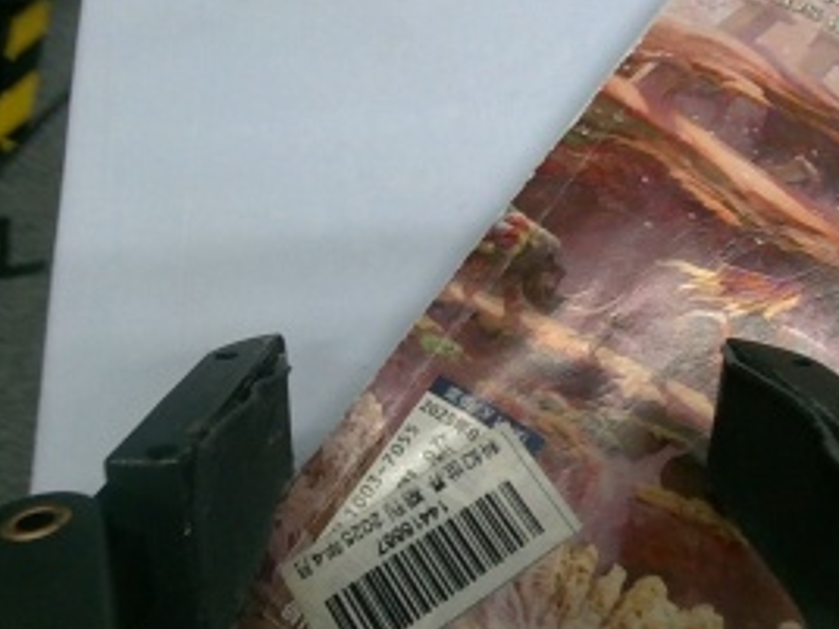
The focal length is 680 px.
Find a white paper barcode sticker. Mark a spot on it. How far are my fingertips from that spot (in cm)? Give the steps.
Where the fingertips would meet: pixel (497, 383), depth ≈ 11.2 cm
White paper barcode sticker: pixel (430, 546), depth ≈ 10.2 cm
Ahead = object depth - fingertip depth = 10.2 - 11.2 = -1.0 cm
Right of the fingertips ≈ -1.1 cm
Down from the fingertips ≈ 2.4 cm
Straight-line distance = √(ahead² + right² + down²) = √((-1.0)² + (-1.1)² + 2.4²) = 2.8 cm
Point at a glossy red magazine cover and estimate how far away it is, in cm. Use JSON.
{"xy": [740, 283], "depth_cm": 12.2}
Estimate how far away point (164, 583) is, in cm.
6.6
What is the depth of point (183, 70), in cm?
14.4
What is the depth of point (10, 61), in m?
0.917
